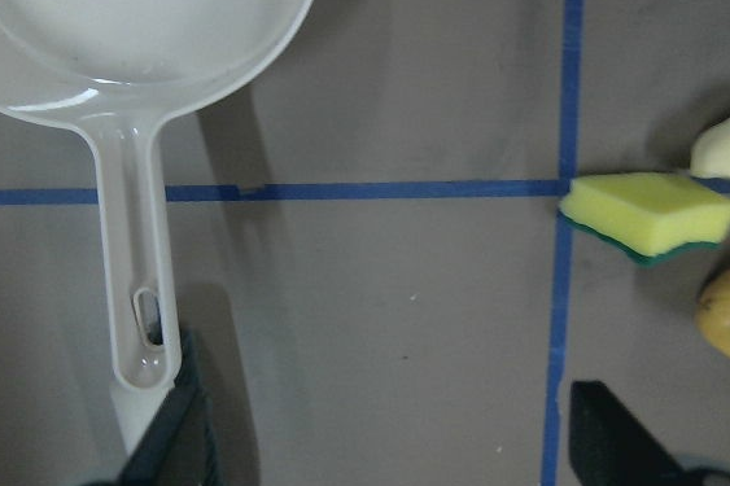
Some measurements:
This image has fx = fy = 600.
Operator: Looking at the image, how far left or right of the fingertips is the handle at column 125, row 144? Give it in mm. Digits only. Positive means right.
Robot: -114
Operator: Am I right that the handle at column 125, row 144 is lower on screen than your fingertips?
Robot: no
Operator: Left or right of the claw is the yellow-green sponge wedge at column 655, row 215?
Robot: right
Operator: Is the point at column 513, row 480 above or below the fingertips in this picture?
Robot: below
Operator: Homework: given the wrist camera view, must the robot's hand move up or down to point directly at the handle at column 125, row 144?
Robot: up
